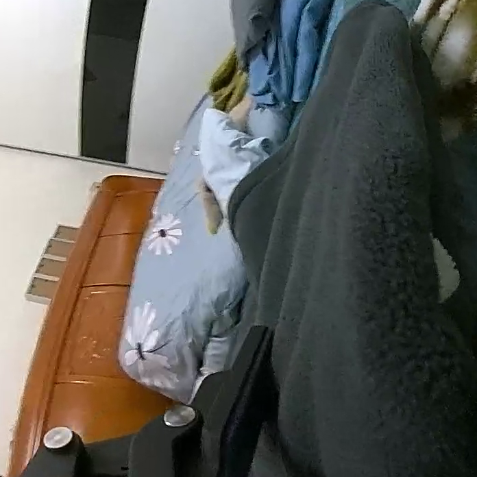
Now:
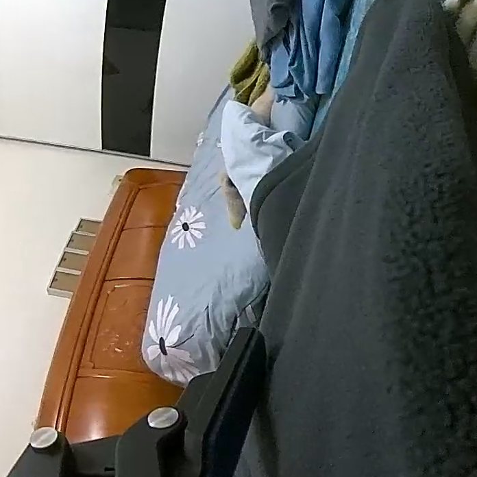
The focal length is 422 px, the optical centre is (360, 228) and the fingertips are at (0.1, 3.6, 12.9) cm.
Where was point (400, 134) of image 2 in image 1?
[368, 135]
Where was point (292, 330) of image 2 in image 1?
[282, 320]
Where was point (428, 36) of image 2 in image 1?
[392, 48]
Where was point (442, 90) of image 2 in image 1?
[403, 97]
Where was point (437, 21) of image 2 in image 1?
[401, 35]
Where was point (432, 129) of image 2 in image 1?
[392, 131]
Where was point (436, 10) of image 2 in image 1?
[402, 25]
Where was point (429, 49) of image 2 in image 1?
[393, 60]
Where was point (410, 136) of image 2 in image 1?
[375, 136]
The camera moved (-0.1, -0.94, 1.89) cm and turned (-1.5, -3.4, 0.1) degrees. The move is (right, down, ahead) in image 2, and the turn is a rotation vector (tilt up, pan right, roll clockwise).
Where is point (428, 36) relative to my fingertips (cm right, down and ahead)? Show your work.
Match in image 1: (392, 48)
Lens distortion: large, but it has little effect on this depth
Without the rotation = (392, 48) rotated by (1.5, 3.4, -0.1) degrees = (418, 34)
Shift in x = 418 - 428 = -10 px
Pixels from centre = 418 - 360 = 58 px
Depth = (focal length * move right - pixels from centre * move ahead) / shift = (422 * (-0.1) - 58 * 1.89) / (-10) = (-42.2 - 109.62) / (-10) = -151.82 / (-10) = 15.2 cm
Right of the camera ~ 2.7 cm
Down from the camera ~ -7.5 cm
Offset = (right, down, depth) - fingertips = (2.7, -7.5, 15.2) - (0.1, 3.6, 12.9) = (2.6, -11.1, 2.3) cm
Is that point where the fingertips would close? no
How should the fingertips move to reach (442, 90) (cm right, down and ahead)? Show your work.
Match in image 1: (403, 97)
Lens distortion: too large to triangulate
Depth ~ 12.5 cm
Right of the camera ~ 2.6 cm
Down from the camera ~ -4.3 cm
Offset = (right, down, depth) - fingertips = (2.6, -4.3, 12.5) - (0.1, 3.6, 12.9) = (2.5, -7.9, -0.4) cm
Is that point where the fingertips would close? no
